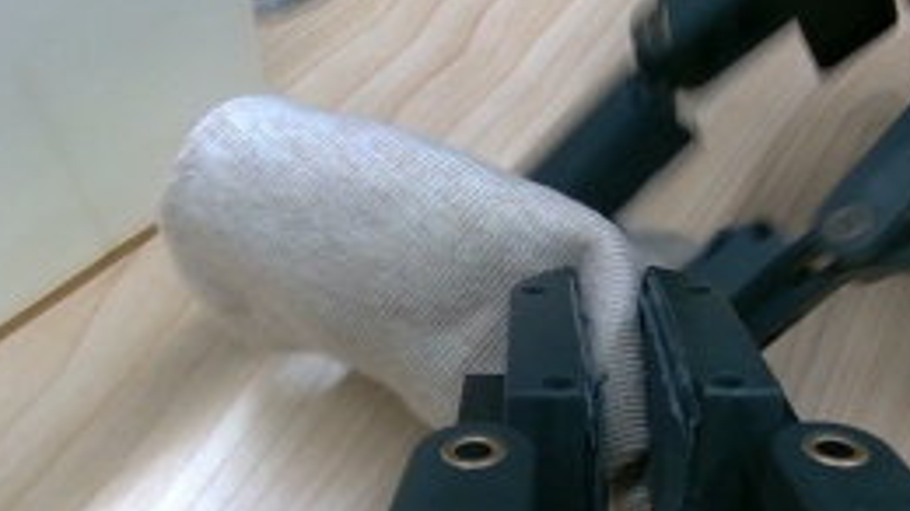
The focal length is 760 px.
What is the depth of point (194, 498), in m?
0.13
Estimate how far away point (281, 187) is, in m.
0.09
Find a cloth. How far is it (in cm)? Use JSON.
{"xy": [358, 243], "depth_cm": 9.4}
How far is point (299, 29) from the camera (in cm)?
21.0
